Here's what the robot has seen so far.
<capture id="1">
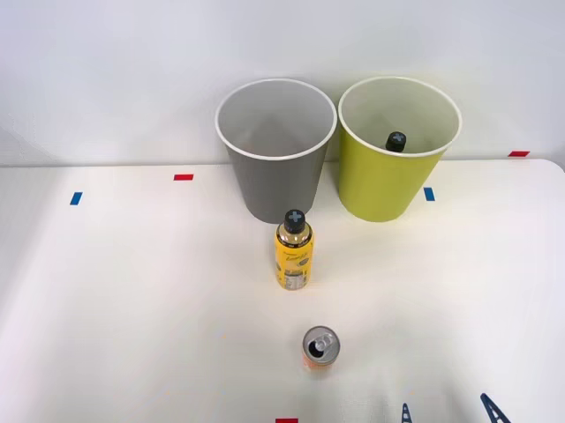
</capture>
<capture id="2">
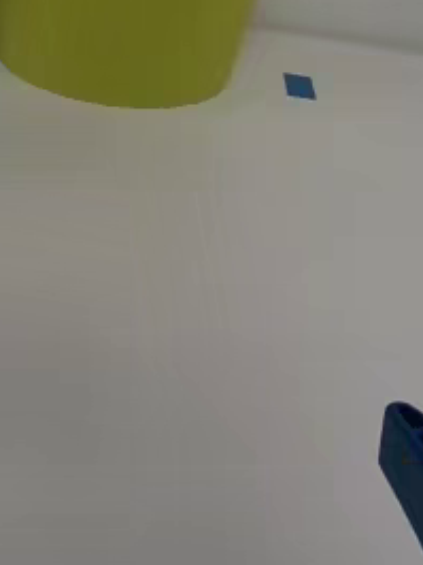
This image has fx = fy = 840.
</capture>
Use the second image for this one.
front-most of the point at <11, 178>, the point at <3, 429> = point at <3, 429>
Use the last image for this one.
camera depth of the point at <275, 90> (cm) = 54
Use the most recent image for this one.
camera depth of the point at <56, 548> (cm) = 24
